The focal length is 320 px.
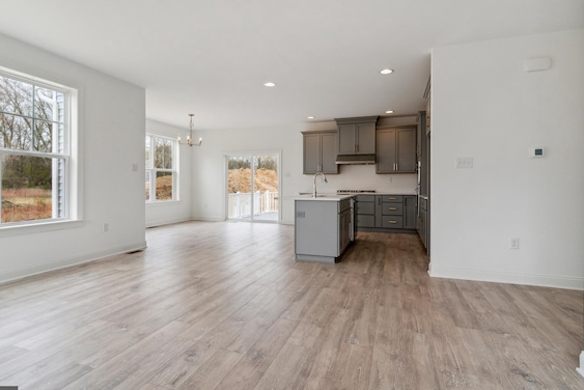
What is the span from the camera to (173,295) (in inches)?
116

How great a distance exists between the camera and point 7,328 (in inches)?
87.3

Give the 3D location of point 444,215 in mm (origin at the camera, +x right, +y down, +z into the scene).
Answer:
(1702, 223, 3629)

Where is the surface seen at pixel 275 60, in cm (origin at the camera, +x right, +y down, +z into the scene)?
(-21, -168, 391)

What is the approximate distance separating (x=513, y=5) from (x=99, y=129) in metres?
4.88

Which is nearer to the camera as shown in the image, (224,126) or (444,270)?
(444,270)

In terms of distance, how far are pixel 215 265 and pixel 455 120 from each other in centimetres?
335

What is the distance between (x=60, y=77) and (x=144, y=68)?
984 millimetres

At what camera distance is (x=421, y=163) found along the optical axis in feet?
18.2

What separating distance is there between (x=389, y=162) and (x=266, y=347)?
588 centimetres

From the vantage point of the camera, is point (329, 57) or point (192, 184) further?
point (192, 184)

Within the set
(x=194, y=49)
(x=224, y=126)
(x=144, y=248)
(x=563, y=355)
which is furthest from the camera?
(x=224, y=126)

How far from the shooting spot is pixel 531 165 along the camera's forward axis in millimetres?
3385

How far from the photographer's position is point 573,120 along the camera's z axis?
327 centimetres

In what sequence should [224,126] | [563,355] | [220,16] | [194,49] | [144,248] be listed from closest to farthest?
[563,355]
[220,16]
[194,49]
[144,248]
[224,126]

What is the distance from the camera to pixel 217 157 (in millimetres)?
8851

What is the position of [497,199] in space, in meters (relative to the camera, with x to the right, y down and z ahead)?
(2.18, 0.05, 3.48)

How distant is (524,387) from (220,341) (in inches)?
67.6

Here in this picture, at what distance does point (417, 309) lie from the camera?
272 centimetres

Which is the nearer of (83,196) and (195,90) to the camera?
(83,196)

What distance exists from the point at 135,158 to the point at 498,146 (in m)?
4.90

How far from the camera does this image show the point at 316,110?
6.63 m

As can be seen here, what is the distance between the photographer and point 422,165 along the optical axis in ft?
17.9
